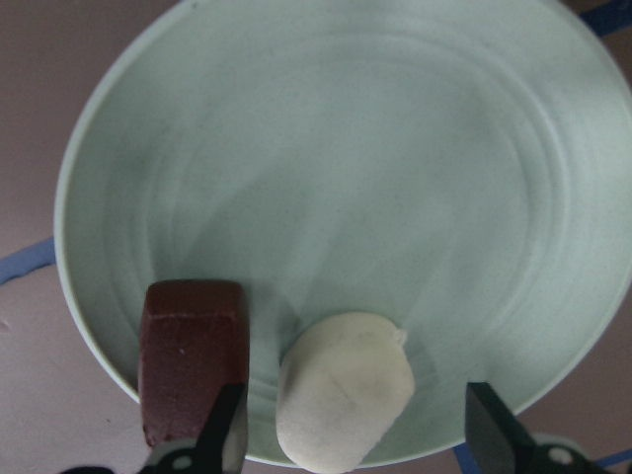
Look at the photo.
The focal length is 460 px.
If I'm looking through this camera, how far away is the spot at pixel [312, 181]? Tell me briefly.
Looks like 16.5 centimetres.
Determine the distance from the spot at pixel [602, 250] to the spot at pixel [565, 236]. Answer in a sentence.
It comes to 1.3 centimetres.
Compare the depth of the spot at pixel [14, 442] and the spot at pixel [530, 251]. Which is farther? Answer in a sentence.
The spot at pixel [14, 442] is farther.
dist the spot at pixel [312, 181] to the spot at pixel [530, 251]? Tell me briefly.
9.3 centimetres
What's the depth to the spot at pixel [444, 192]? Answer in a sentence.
I'd say 17.0 centimetres.
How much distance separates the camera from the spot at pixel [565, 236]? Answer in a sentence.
I'd say 17.5 centimetres.
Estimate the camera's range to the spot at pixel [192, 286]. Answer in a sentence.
Its depth is about 15.6 centimetres.
